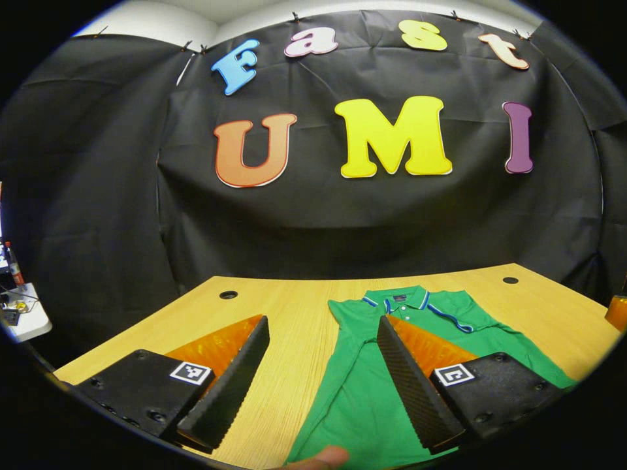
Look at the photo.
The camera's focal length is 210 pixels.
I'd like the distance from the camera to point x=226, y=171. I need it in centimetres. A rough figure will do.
65 cm.
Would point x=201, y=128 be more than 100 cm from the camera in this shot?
No.
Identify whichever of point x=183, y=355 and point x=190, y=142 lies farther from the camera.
Point x=190, y=142.
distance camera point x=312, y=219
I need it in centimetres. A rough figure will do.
63 cm.
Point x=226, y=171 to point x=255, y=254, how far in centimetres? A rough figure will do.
35 cm.
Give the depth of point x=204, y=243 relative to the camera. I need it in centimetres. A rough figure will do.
72 cm.
